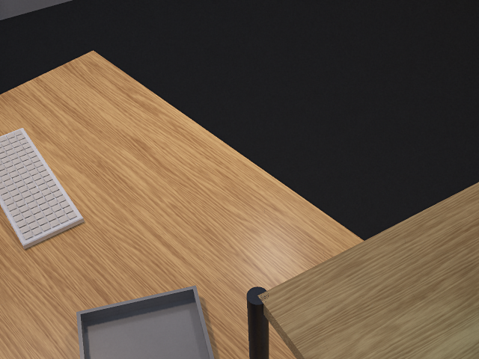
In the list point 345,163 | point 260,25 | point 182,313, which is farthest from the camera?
point 260,25

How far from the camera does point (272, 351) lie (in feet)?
3.713

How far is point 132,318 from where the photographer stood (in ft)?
3.895

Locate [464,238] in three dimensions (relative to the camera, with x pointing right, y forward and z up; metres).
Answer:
(0.215, 0.628, -0.056)

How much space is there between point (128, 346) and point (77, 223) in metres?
0.322

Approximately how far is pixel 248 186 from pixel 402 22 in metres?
2.346

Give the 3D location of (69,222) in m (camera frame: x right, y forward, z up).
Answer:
(-0.347, 1.346, -0.088)

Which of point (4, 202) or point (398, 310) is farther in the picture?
point (4, 202)

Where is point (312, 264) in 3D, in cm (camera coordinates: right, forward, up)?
(14.0, 126.4, -16.3)

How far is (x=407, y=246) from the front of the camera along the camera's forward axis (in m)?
0.623

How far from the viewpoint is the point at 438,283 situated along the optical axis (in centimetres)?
59.1

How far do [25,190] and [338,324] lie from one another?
1014 millimetres

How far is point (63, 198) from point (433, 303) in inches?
38.63

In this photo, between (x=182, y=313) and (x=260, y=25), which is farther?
(x=260, y=25)

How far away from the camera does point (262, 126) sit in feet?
9.450

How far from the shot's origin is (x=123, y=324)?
1.178 m

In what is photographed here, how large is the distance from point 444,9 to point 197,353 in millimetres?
2935

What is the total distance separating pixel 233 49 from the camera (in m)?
3.322

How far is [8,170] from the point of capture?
4.788 feet

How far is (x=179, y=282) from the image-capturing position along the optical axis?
1.245 m

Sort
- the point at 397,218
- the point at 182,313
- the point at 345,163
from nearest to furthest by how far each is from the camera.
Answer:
the point at 182,313 → the point at 397,218 → the point at 345,163

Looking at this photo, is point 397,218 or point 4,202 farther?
point 397,218

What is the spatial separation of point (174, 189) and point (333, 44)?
2119 millimetres
